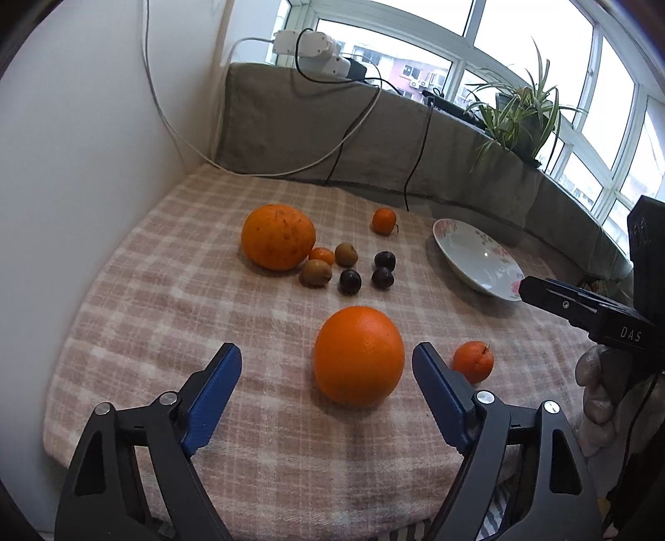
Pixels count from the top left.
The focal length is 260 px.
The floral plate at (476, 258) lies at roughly 37 centimeters from the camera.
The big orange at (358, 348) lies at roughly 15 centimeters from the camera.
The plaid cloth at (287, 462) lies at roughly 13 centimeters from the camera.
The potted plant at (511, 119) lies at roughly 26 centimeters from the camera.
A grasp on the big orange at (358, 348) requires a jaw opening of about 6 centimeters.
